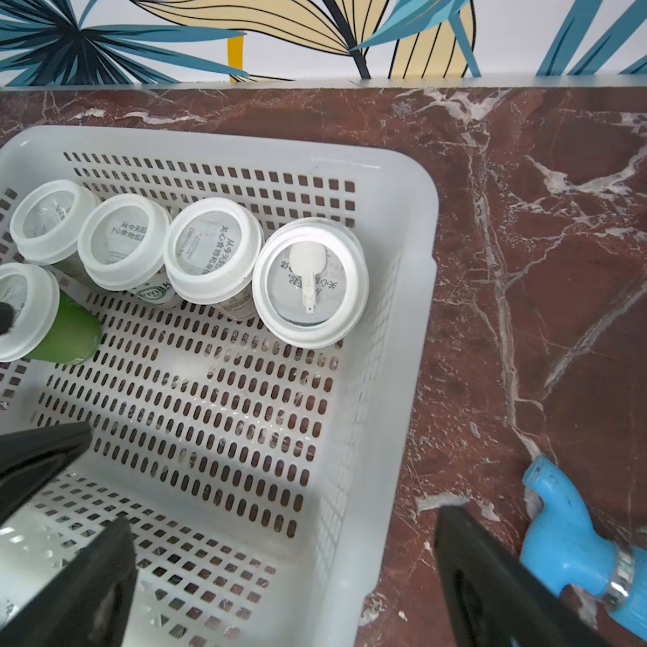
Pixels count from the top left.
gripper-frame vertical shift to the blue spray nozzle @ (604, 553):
Down by 100 mm.
